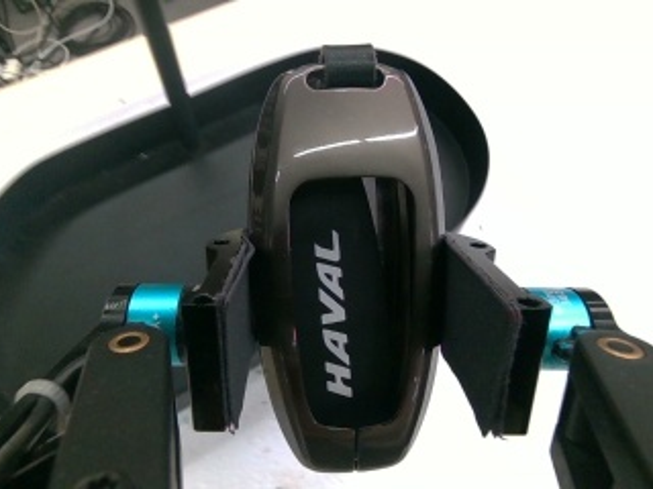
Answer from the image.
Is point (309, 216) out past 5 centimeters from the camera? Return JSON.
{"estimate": true}
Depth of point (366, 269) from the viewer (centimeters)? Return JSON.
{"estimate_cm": 7.8}
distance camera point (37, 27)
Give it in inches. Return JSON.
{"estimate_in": 49.3}
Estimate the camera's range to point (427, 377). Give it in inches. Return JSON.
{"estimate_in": 3.2}
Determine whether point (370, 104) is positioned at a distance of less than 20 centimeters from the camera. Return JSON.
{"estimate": true}
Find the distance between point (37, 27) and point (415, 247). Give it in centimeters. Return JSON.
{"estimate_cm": 160.3}
